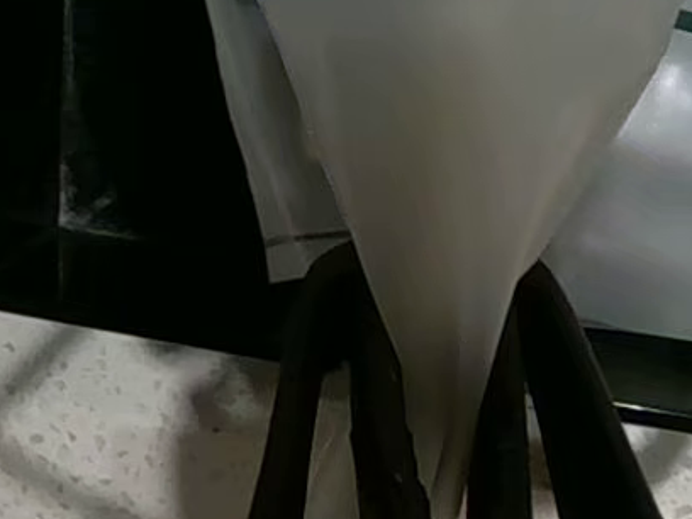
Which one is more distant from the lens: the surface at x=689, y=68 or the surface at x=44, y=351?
The surface at x=44, y=351 sits farther back.
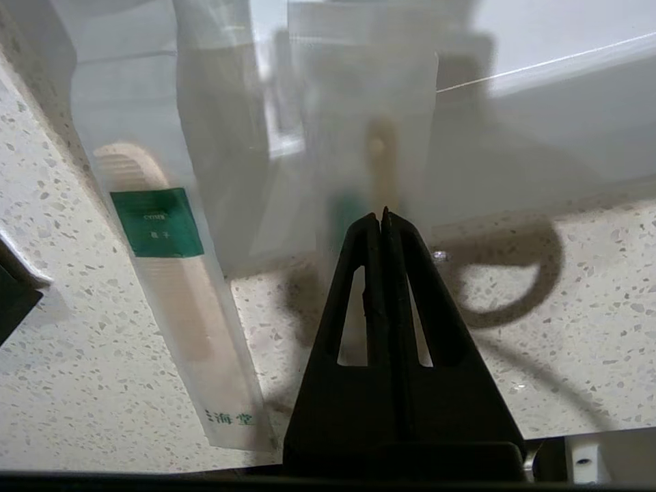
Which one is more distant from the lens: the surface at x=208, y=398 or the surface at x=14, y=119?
The surface at x=208, y=398 sits farther back.
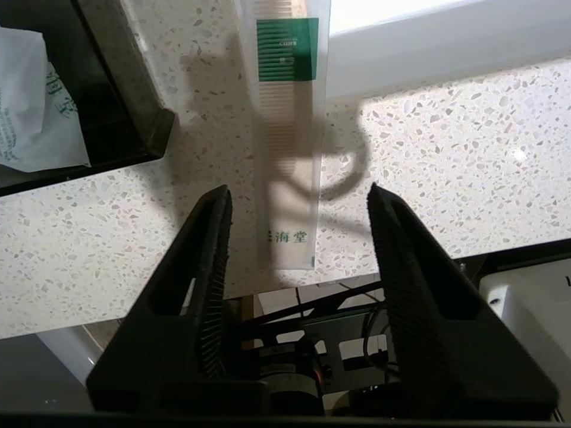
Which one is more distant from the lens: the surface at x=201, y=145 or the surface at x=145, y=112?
The surface at x=201, y=145 sits farther back.
